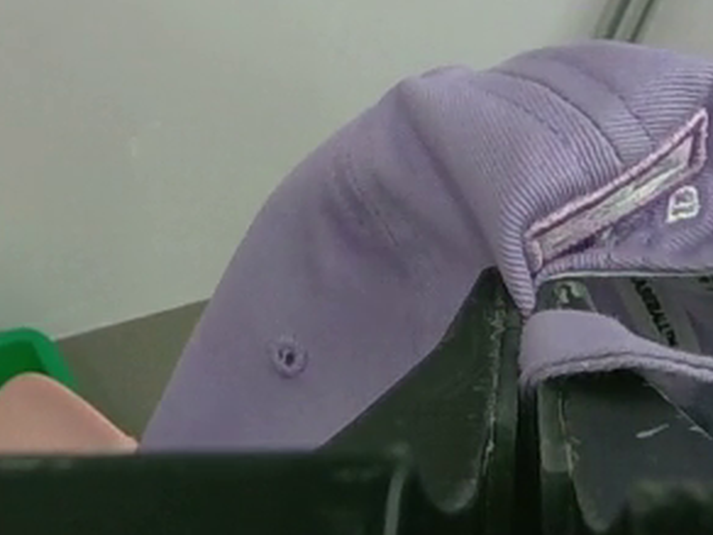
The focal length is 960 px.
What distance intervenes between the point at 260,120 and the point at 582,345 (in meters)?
0.61

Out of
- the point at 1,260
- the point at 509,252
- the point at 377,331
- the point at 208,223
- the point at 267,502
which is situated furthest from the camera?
the point at 208,223

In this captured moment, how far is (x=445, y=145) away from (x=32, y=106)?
50.3cm

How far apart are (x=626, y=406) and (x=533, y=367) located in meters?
0.01

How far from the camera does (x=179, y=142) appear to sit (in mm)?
674

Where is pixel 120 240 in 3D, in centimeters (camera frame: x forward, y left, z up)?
(70.9, 16.2, 2.1)

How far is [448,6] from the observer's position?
716 millimetres

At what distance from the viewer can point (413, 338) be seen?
0.498 feet

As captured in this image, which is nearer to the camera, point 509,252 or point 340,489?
point 340,489

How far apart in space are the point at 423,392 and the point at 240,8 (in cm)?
55.7

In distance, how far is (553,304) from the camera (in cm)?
12.2

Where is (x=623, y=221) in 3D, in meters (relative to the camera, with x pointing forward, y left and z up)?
(0.124, -0.036, 0.006)

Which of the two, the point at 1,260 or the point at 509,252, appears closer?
the point at 509,252

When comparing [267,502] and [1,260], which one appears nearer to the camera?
[267,502]

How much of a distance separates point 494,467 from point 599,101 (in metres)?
0.07

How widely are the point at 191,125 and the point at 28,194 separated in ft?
0.36

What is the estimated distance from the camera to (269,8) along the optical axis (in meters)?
0.63

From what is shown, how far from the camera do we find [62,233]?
67.6 centimetres

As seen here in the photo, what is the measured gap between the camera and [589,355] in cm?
10.2

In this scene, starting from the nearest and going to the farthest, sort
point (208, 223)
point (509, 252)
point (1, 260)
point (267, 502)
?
point (267, 502)
point (509, 252)
point (1, 260)
point (208, 223)

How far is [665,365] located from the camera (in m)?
0.10

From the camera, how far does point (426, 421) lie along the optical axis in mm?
88

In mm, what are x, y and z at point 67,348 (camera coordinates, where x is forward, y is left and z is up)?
(743, 205, -56)
